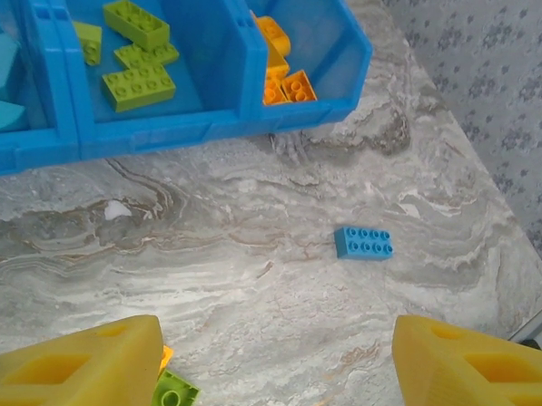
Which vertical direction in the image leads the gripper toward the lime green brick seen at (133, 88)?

up

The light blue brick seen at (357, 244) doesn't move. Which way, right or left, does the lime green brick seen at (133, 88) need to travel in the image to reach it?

right

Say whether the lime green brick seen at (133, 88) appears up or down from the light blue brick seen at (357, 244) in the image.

up

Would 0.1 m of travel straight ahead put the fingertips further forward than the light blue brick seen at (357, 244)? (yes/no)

no

